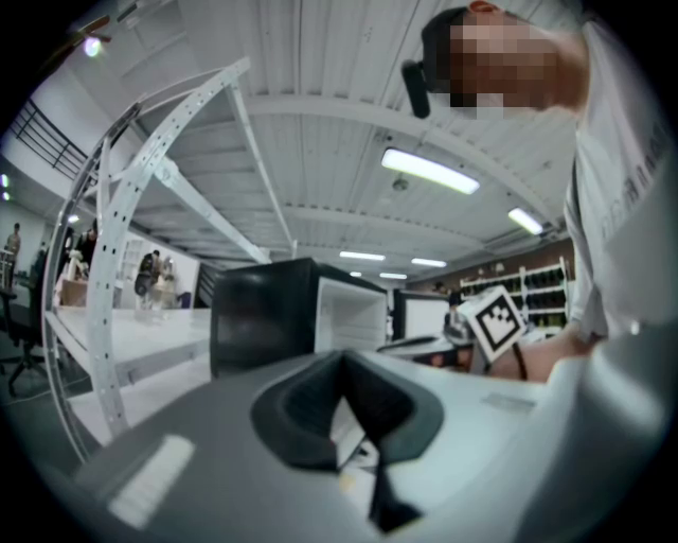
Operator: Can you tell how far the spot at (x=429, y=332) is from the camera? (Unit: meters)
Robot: 0.572
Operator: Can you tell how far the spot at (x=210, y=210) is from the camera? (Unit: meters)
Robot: 0.397
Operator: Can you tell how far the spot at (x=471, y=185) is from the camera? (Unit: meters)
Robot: 1.374
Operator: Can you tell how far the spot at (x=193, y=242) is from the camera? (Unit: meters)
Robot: 0.659
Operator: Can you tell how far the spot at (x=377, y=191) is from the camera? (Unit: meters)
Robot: 2.288
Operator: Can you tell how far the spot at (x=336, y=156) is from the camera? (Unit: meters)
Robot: 1.698
